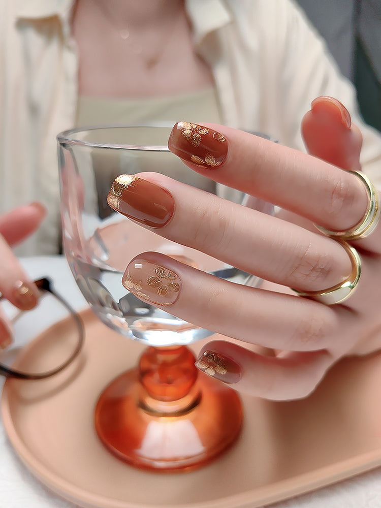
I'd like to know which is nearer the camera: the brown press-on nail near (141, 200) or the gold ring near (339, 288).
The brown press-on nail.
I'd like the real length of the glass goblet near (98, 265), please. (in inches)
4.6 in.
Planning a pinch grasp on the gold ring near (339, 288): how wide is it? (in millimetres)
17 mm.
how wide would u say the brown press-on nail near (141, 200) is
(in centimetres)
1.0 cm.
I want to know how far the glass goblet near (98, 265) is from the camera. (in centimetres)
16.4 cm.
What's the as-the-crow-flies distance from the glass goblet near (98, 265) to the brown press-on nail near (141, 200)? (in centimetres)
4.2 cm.
